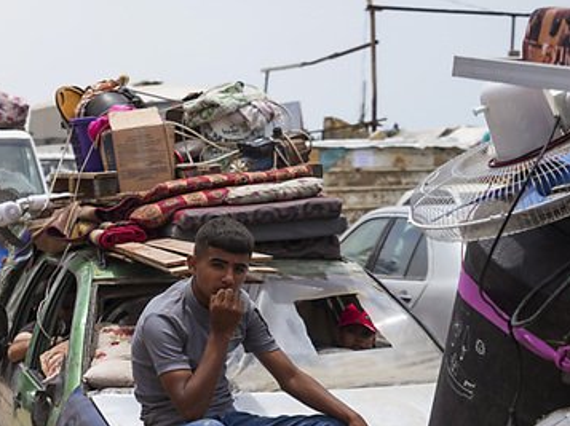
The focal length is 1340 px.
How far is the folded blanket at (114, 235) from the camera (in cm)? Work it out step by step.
Endpoints: (90, 240), (145, 229)
Physical size ~ 25.8 cm
Size in pixels = sqrt((145 - 90)**2 + (240 - 229)**2) = 56 px
Distance = focal length * physical size / size in pixels = 1340 * 25.8 / 56 = 617.4 cm
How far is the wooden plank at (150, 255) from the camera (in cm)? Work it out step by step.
Endpoints: (115, 246), (186, 268)
Physical size ~ 31.5 cm
Size in pixels = sqrt((186 - 115)**2 + (268 - 246)**2) = 74 px
Distance = focal length * physical size / size in pixels = 1340 * 31.5 / 74 = 570.4 cm
